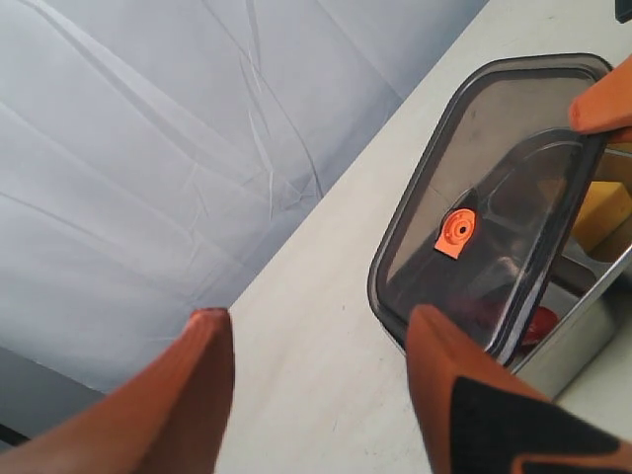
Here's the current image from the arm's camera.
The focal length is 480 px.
Looking at the image, how far left or right of the fingertips is the yellow cheese seen at x=606, y=206? Use cm. A rough figure will do.
=> 20 right
How far in the gripper's pointing direction does the yellow cheese seen at x=606, y=206 lie beyond the fingertips? Use cm. A rough figure will do.
=> 22
